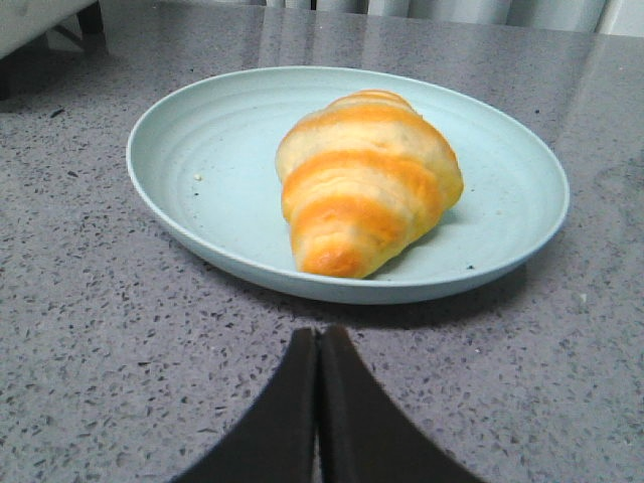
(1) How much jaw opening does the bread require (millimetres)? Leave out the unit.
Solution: 74
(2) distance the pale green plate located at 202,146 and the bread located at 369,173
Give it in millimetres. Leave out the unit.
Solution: 116
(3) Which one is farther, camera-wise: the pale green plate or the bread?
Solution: pale green plate
